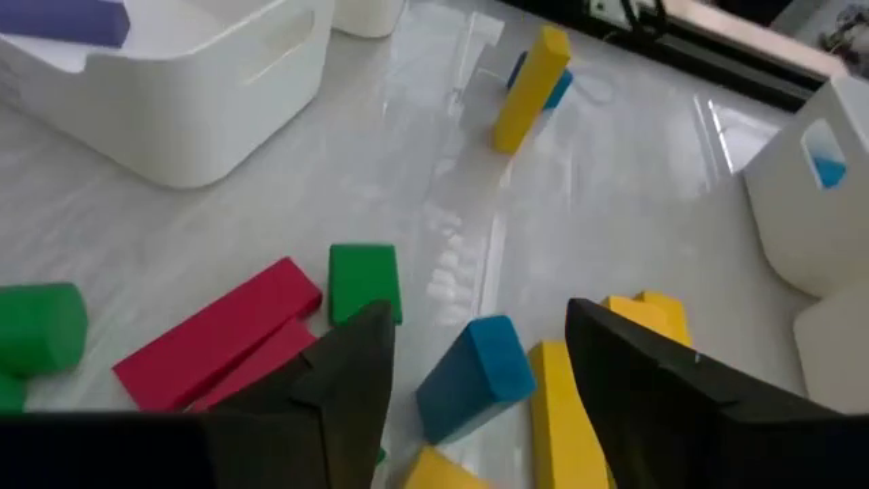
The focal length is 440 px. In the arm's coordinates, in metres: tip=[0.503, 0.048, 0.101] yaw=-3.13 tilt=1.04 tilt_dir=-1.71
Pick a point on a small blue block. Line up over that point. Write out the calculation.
Small blue block: pixel (475, 370)
Where the gripper would land: (398, 426)
Gap right in the picture ≈ 0.009 m
Gap up in the picture ≈ -0.001 m
Picture right, in the arm's axes = (cos(yaw), sin(yaw)) = (cos(-3.13), sin(-3.13)) = (-1.000, -0.012)
Picture up, in the arm's axes = (-sin(yaw), cos(yaw)) = (0.012, -1.000)
Move = gap right × picture right + gap up × picture up = 0.009 × (-1.000, -0.012) + (-0.001) × (0.012, -1.000) = (-0.009, 0.001) m
Target = tip + move = (0.503, 0.048) + (-0.009, 0.001) = (0.494, 0.049) m
Length of the move = √((-0.009)² + 0.001²) = 0.009 m
Lined up already (within 0.02 m)? 0.009 < 0.02, so yes
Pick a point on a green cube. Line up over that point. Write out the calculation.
Green cube: pixel (363, 280)
Where the gripper would land: (398, 426)
Gap right in the picture ≈ -0.023 m
Gap up in the picture ≈ 0.053 m
Picture right, in the arm's axes = (cos(yaw), sin(yaw)) = (cos(-3.13), sin(-3.13)) = (-1.000, -0.012)
Picture up, in the arm's axes = (-sin(yaw), cos(yaw)) = (0.012, -1.000)
Move = gap right × picture right + gap up × picture up = -0.023 × (-1.000, -0.012) + 0.053 × (0.012, -1.000) = (0.024, -0.053) m
Target = tip + move = (0.503, 0.048) + (0.024, -0.053) = (0.527, -0.005) m
Length of the move = √(0.024² + (-0.053)²) = 0.058 m
Lined up already (within 0.02 m)? 0.058 ≥ 0.02, so no
